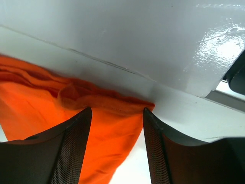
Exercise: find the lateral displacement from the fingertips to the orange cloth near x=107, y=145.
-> left by 0.5 in
